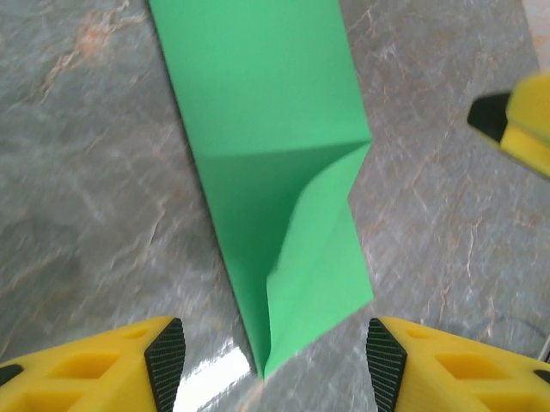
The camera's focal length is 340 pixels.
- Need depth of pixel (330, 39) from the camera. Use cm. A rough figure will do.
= 21
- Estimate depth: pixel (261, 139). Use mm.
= 174
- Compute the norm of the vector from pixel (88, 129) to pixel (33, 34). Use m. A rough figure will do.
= 0.04
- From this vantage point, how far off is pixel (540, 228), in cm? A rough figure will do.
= 40
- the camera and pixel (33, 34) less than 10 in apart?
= yep
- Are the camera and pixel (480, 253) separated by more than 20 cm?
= yep
